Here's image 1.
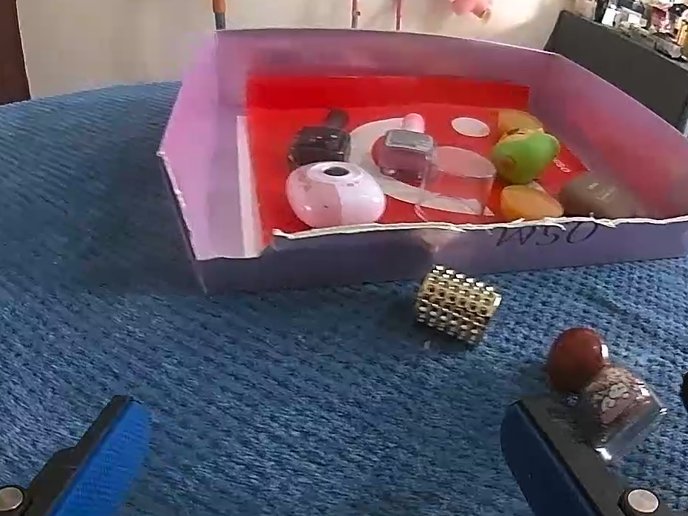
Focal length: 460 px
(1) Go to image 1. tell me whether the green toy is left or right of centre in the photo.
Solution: right
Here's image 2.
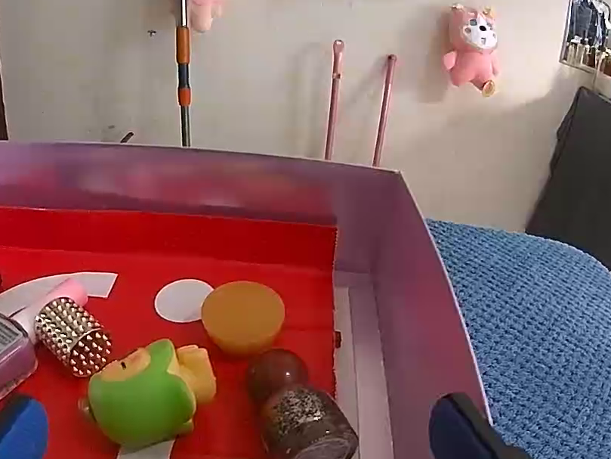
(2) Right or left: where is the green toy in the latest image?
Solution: left
